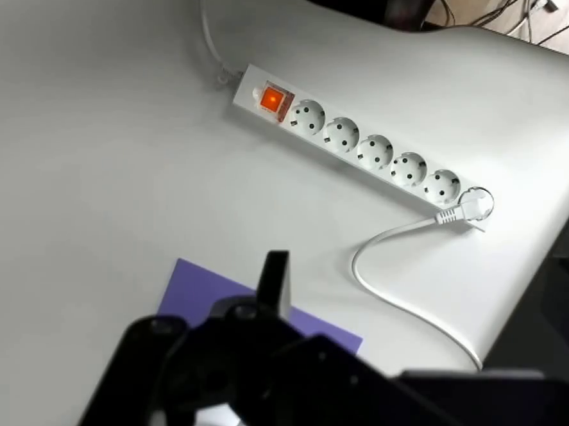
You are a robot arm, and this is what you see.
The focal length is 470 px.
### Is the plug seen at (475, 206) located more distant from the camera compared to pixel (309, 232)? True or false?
False.

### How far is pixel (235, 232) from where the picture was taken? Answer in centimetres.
59.6 centimetres.

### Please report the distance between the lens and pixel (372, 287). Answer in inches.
22.8 inches.

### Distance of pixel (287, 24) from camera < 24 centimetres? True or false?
False.

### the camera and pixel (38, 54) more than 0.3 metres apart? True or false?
True.

